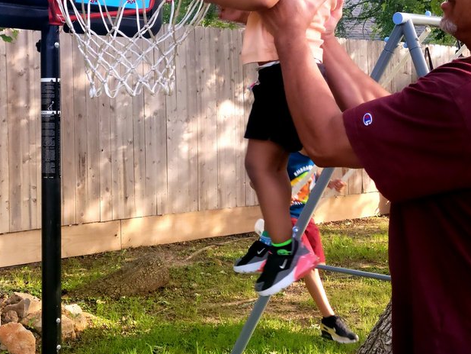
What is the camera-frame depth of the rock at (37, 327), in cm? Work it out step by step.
Edge pixels: (24, 320), (76, 335)
Real size across the line of sight ≈ 41.0 cm
Size in pixels = √((76 - 24)² + (335 - 320)²) = 54 px
Focal length ≈ 750 px
Distance = focal length × real size / size in pixels = 750 × 41.0 / 54 = 569.4 cm
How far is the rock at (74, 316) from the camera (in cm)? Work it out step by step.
Edge pixels: (63, 304), (83, 331)
Real size across the line of sight ≈ 26.0 cm
Size in pixels = √((83 - 63)² + (331 - 304)²) = 34 px
Distance = focal length × real size / size in pixels = 750 × 26.0 / 34 = 573.5 cm
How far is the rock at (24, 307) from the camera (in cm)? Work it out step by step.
Edge pixels: (1, 306), (41, 306)
Real size across the line of sight ≈ 31.2 cm
Size in pixels = 41 - 1 = 40 px
Distance = focal length × real size / size in pixels = 750 × 31.2 / 40 = 585.0 cm
